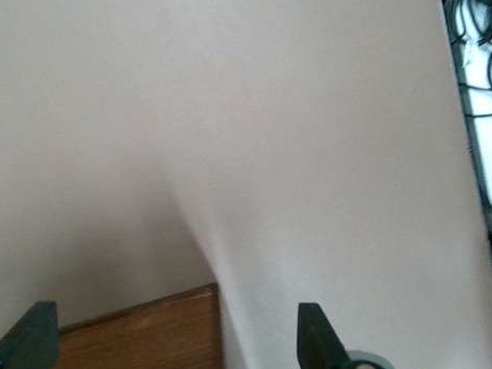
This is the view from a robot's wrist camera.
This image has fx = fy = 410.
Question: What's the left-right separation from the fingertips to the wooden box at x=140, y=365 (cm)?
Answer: Left: 5.2 centimetres.

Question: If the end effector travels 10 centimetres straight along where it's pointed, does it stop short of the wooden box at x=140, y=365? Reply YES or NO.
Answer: YES.

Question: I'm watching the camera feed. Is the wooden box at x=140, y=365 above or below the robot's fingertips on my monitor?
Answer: Below.

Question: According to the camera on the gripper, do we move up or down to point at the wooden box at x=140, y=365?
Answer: Down.

